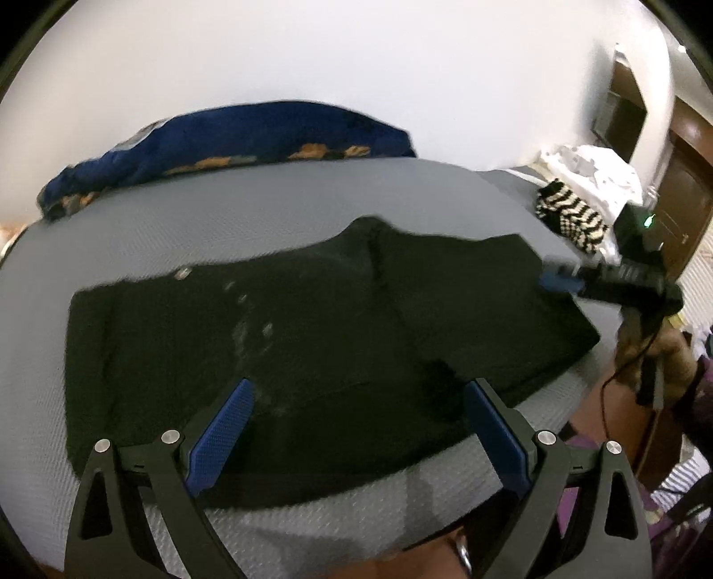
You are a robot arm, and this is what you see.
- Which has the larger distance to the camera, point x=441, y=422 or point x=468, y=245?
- Point x=468, y=245.
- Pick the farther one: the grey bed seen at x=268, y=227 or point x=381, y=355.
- The grey bed seen at x=268, y=227.
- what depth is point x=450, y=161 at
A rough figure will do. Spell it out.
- Seven hundred eleven millimetres.
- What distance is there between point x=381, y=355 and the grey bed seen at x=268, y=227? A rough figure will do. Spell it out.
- Two hundred five millimetres.
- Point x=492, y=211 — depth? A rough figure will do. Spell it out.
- Four hundred seventy-three millimetres.
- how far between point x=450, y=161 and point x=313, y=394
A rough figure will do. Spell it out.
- Seven hundred eighty-three millimetres.
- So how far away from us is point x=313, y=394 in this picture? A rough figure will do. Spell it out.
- One hundred sixty-eight millimetres.
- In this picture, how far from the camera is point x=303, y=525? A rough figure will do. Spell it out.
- One hundred fourteen millimetres.
